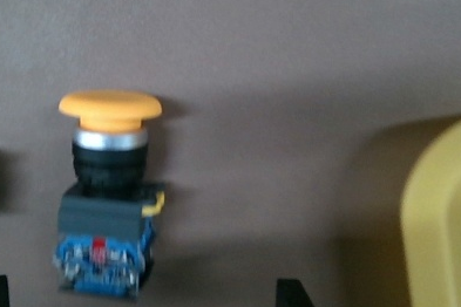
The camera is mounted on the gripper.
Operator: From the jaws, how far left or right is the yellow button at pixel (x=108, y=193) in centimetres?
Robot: 1.6 centimeters left, more or less.
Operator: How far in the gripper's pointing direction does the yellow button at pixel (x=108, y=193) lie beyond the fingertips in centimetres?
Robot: 1.5 centimeters ahead.
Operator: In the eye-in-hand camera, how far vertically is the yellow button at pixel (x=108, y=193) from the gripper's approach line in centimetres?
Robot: Should be 3.2 centimeters up.
